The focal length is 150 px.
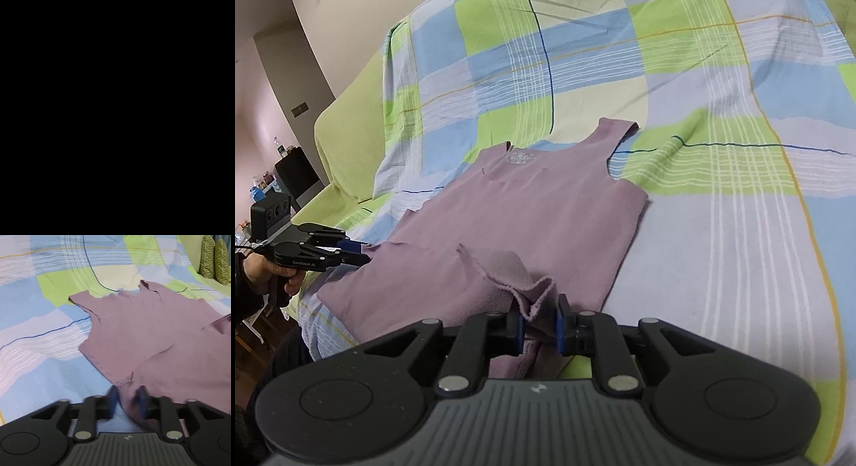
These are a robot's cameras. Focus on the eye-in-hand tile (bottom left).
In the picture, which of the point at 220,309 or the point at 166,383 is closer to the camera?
the point at 166,383

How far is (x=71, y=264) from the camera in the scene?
39.2 centimetres

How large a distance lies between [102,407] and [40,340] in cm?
17.4

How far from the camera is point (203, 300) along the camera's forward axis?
37.4 centimetres

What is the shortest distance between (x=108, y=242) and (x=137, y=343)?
450 millimetres

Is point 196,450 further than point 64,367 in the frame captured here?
No

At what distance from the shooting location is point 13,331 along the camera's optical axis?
0.237m

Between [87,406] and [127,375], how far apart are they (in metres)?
0.094

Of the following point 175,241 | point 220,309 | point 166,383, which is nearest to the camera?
point 166,383

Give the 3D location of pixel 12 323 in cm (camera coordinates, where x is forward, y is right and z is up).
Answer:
(26.4, -21.4, 5.6)

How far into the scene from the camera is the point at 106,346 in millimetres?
221

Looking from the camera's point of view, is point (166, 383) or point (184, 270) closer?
point (166, 383)

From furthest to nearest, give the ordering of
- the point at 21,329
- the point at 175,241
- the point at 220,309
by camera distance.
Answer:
1. the point at 175,241
2. the point at 220,309
3. the point at 21,329

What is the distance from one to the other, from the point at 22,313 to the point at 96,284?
8.99 inches

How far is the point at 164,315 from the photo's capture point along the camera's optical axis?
286mm

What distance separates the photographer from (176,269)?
60.3cm

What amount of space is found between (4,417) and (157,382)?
0.184m

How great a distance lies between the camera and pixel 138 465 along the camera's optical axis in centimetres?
4.0

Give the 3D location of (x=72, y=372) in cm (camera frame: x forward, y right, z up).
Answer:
(18.1, -5.2, -2.6)

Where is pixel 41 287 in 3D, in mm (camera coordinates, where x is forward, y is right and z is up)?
(338, -191, 160)

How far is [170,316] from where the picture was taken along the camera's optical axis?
0.286 m

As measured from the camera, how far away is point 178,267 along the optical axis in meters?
0.611

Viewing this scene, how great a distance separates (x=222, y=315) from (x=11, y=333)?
47.8cm
